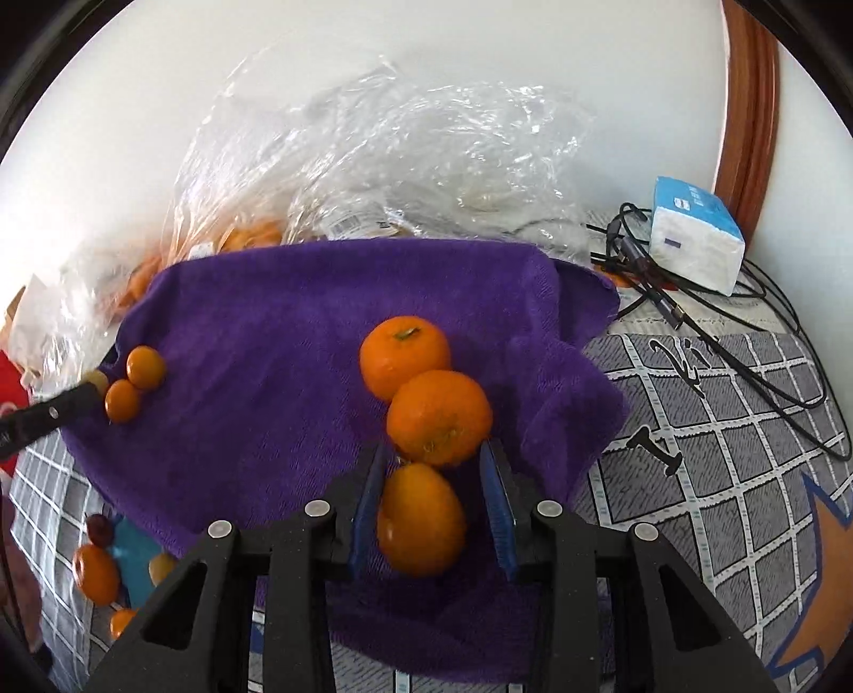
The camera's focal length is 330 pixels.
The oval orange fruit at pixel (421, 518) lies at roughly 10 cm from the camera.
The distance between the lens and the grey checked cover at pixel (703, 462) is 12 cm.
The distance from the camera to the bigger orange at pixel (440, 415) is 12 cm.
The bigger orange at pixel (440, 415) is approximately 4 cm in width.
The distance from the camera to the purple towel at pixel (262, 410) is 16 cm.
